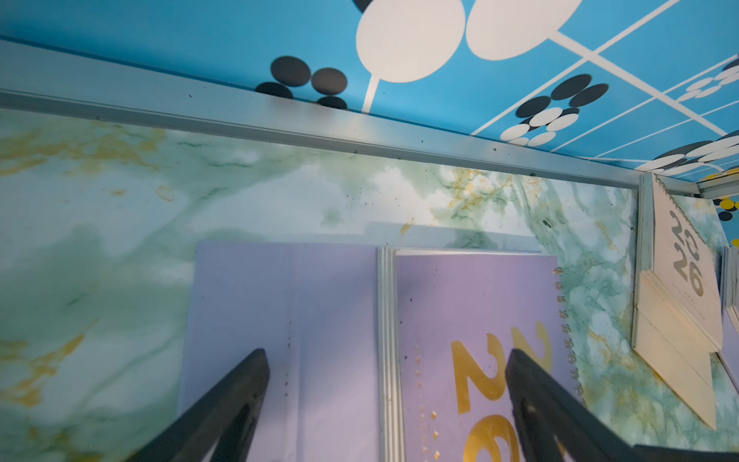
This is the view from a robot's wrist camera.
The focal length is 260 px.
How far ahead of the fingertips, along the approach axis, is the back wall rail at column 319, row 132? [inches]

3.9in

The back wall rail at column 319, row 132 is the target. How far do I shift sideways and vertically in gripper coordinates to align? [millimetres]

38mm left, 60mm up

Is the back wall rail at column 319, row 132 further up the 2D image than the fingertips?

yes

